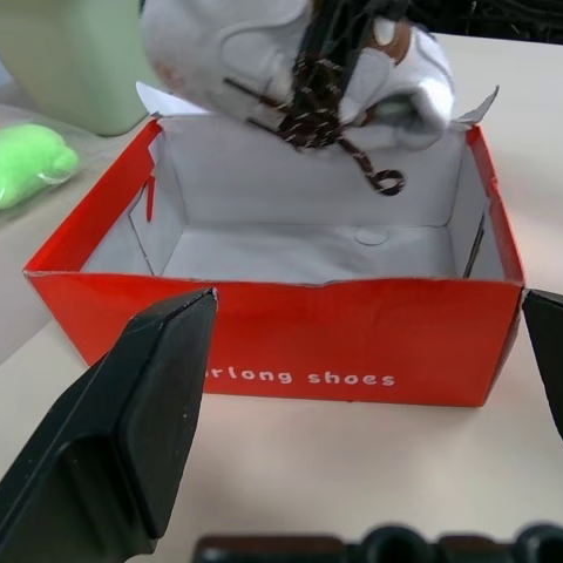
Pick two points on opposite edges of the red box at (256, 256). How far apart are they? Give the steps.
True span: about 20.3 cm
Opposite edges: (43, 246), (520, 269)
Span in pixels = sqrt((520 - 43)^2 + (269 - 246)^2) = 478 px
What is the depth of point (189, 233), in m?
0.322
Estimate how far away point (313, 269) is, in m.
0.293
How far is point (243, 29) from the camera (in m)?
0.207
